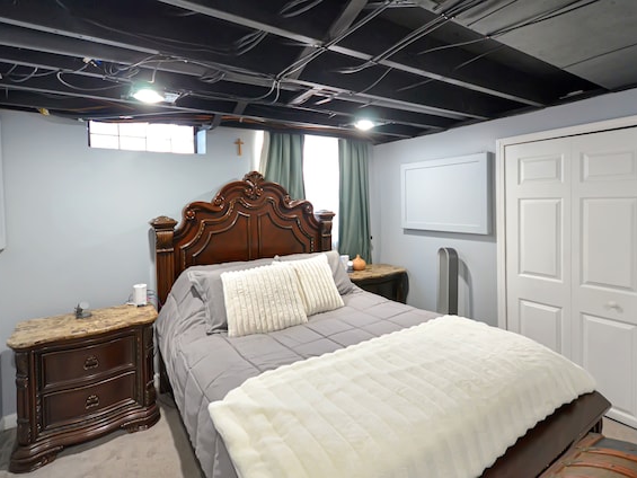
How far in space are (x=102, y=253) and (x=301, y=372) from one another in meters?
1.99

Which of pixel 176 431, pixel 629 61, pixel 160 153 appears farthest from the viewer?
pixel 160 153

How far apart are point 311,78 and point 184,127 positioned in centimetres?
152

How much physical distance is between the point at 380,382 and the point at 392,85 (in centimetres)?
193

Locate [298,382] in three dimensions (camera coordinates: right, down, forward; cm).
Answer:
(-9, 61, 153)

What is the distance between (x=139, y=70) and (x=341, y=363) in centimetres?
191

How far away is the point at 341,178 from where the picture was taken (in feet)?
13.0

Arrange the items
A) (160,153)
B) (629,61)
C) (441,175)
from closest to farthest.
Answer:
1. (629,61)
2. (160,153)
3. (441,175)

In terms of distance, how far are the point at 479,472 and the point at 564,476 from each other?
326 mm

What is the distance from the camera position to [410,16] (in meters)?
1.77

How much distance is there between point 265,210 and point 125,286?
1297mm

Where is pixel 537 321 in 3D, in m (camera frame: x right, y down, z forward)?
(1.76, 0.66, 2.88)

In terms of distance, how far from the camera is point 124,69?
1.95 metres

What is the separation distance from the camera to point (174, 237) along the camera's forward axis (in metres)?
2.84

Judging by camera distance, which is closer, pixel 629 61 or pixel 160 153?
pixel 629 61

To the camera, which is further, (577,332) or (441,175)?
(441,175)

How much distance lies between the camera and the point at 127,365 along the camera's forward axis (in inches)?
94.3

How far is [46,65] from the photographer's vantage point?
180 cm

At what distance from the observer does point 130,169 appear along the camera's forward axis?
281 centimetres

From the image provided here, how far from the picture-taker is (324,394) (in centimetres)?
144

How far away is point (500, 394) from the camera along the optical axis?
148 cm

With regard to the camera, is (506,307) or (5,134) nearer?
(5,134)

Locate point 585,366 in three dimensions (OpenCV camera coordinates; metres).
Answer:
(1.93, 0.93, 2.60)
